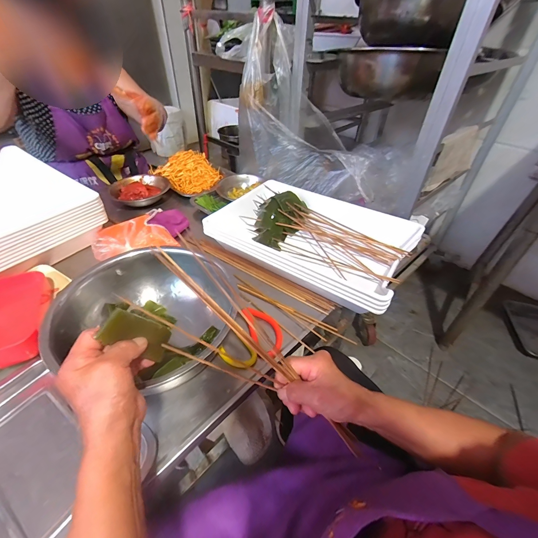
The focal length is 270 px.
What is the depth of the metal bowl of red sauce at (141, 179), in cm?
79.7
